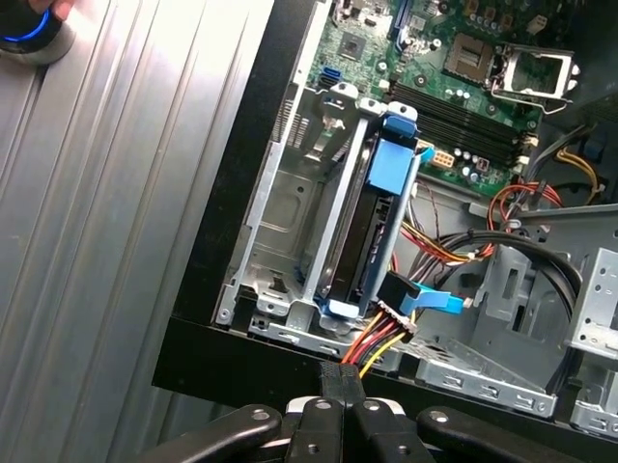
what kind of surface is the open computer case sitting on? a ridged, silver metal surface
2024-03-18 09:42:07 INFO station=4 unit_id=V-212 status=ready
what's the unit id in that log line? V-212
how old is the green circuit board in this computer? i can't tell the board's age from a photo.
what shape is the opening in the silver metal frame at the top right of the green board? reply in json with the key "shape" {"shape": "rectangular"}
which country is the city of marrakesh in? morocco
need distance the spot located at <281, 232> to the spot located at <372, 236>
Answer in mm. 159 mm
